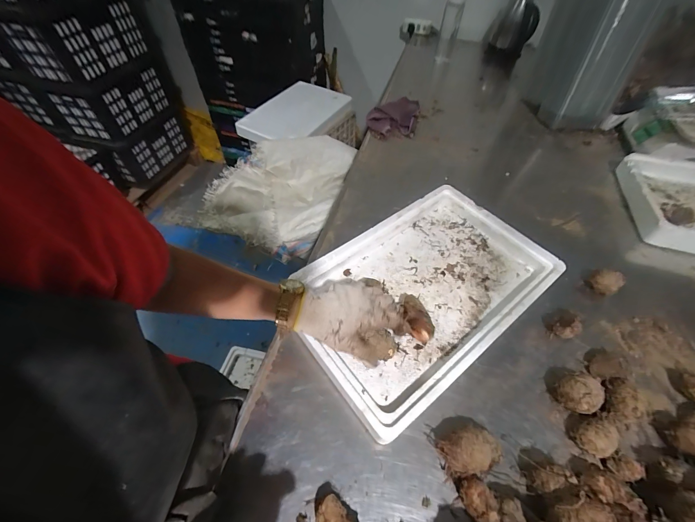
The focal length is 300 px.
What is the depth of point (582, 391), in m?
0.433
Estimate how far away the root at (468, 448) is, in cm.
40.9
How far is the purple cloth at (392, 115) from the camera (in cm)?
96.3
